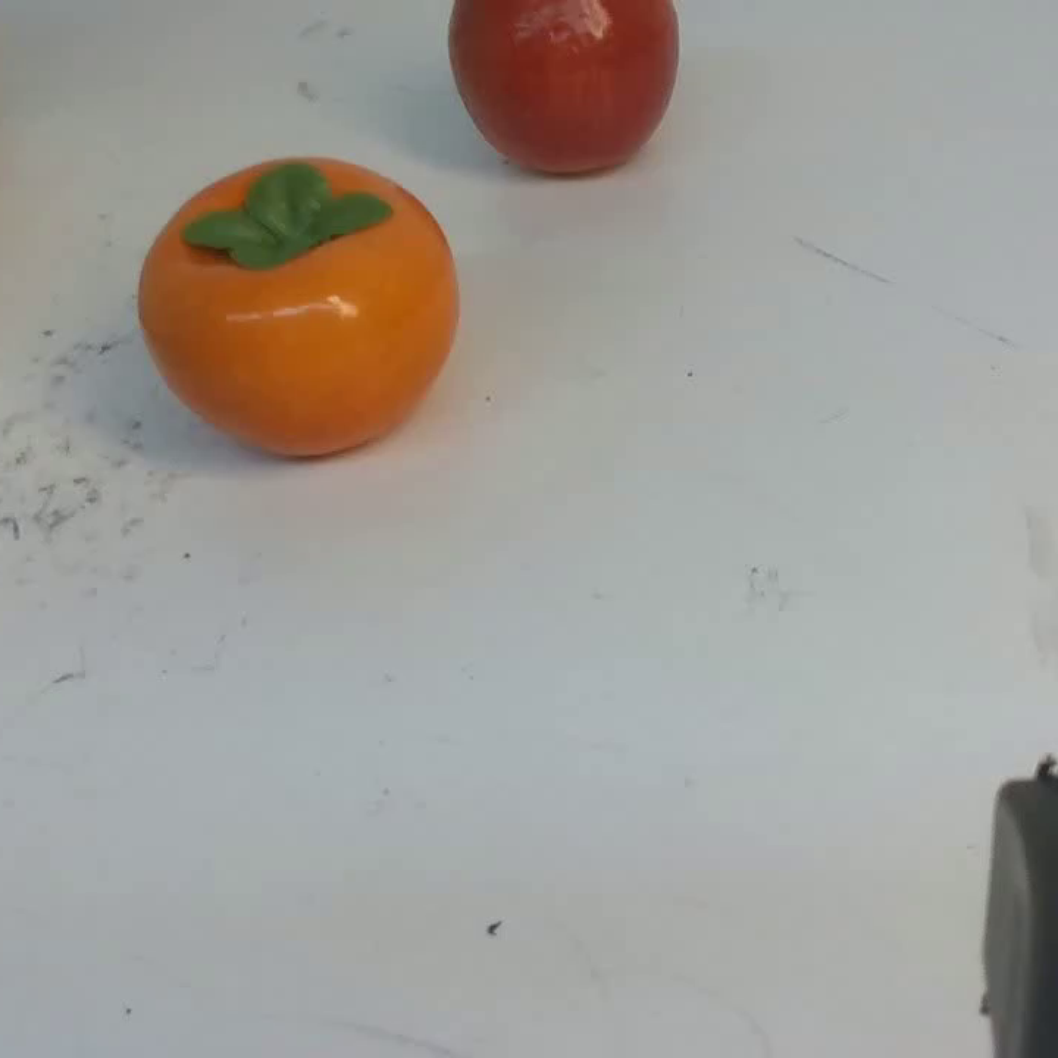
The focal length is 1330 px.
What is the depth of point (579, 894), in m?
0.256
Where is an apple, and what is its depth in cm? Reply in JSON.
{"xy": [562, 63], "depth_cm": 42.8}
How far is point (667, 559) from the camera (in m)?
0.324
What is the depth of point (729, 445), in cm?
35.6
